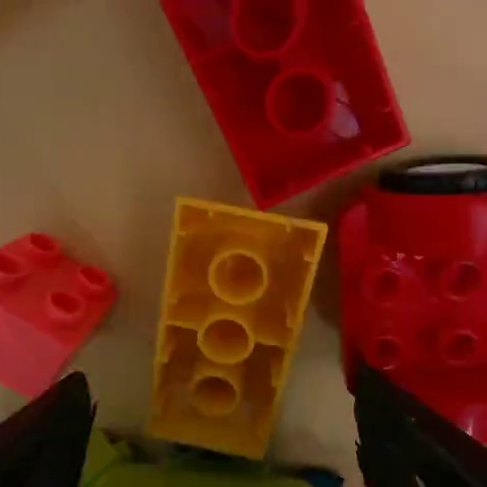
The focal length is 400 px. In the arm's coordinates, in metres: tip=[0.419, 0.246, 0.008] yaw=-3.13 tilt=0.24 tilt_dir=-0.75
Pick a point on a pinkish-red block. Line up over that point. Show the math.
Pinkish-red block: pixel (21, 309)
Going straight down, the gripper lands at: (224, 388)
Error right in the image ≈ -0.045 m
Error up in the image ≈ 0.022 m
Image right, in the arm's axes = (cos(yaw), sin(yaw)) = (cos(-3.13), sin(-3.13)) = (-1.000, -0.012)
Image up, in the arm's axes = (-sin(yaw), cos(yaw)) = (0.012, -1.000)
Move = error right × image right + error up × image up = -0.045 × (-1.000, -0.012) + 0.022 × (0.012, -1.000) = (0.045, -0.021) m
New position = tip + move = (0.419, 0.246) + (0.045, -0.021) = (0.464, 0.225) m
Distance to move = √(0.045² + (-0.021)²) = 0.050 m
Lined up to begin with (within 0.02 m)? 0.050 ≥ 0.02, so no
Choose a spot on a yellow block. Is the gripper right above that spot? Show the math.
Yellow block: pixel (238, 279)
Going straight down, the gripper lands at: (224, 388)
Error right in the image ≈ 0.002 m
Error up in the image ≈ 0.027 m
Image right, in the arm's axes = (cos(yaw), sin(yaw)) = (cos(-3.13), sin(-3.13)) = (-1.000, -0.012)
Image up, in the arm's axes = (-sin(yaw), cos(yaw)) = (0.012, -1.000)
Move = error right × image right + error up × image up = 0.002 × (-1.000, -0.012) + 0.027 × (0.012, -1.000) = (-0.002, -0.027) m
New position = tip + move = (0.419, 0.246) + (-0.002, -0.027) = (0.417, 0.219) m
Distance to move = √((-0.002)² + (-0.027)²) = 0.027 m
Lined up (within 0.02 m)? 0.027 ≥ 0.02, so no
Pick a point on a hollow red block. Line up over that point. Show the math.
Hollow red block: pixel (299, 96)
Going straight down, the gripper lands at: (224, 388)
Error right in the image ≈ 0.014 m
Error up in the image ≈ 0.066 m
Image right, in the arm's axes = (cos(yaw), sin(yaw)) = (cos(-3.13), sin(-3.13)) = (-1.000, -0.012)
Image up, in the arm's axes = (-sin(yaw), cos(yaw)) = (0.012, -1.000)
Move = error right × image right + error up × image up = 0.014 × (-1.000, -0.012) + 0.066 × (0.012, -1.000) = (-0.013, -0.066) m
New position = tip + move = (0.419, 0.246) + (-0.013, -0.066) = (0.406, 0.180) m
Distance to move = √((-0.013)² + (-0.066)²) = 0.067 m
Lined up to begin with (within 0.02 m)? 0.067 ≥ 0.02, so no
